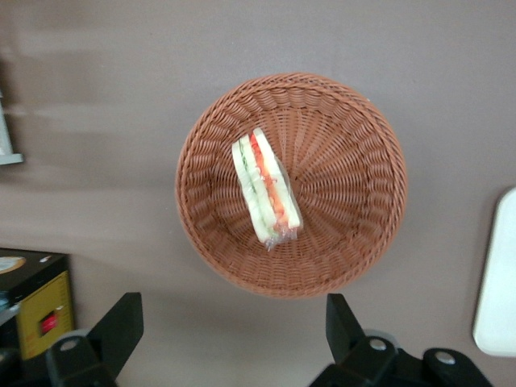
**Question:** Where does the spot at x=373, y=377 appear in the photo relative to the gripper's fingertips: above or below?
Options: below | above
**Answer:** below

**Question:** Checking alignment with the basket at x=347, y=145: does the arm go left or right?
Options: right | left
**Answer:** right

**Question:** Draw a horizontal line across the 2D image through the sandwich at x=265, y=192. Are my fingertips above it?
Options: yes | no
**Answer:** no

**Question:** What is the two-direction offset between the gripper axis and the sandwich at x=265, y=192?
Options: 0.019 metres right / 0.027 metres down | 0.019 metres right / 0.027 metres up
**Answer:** 0.019 metres right / 0.027 metres up

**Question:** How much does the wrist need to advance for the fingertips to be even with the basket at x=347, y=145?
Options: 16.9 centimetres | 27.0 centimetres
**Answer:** 27.0 centimetres

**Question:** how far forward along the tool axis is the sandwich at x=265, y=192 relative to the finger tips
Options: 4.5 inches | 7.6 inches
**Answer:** 7.6 inches

